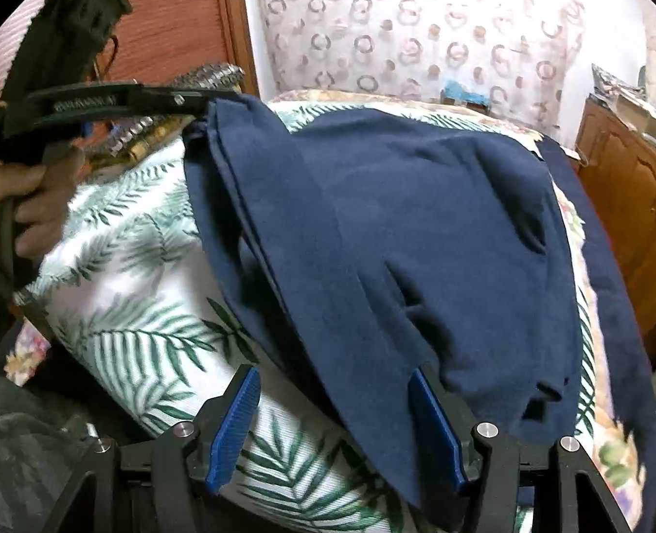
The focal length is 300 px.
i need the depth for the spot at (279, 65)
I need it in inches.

77.8in.

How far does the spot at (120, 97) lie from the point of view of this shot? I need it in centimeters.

10.0cm.

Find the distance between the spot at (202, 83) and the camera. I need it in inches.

17.9in.

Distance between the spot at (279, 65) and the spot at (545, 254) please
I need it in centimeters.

245.6cm.

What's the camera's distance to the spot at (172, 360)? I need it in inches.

5.7in.

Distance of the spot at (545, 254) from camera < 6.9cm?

No.

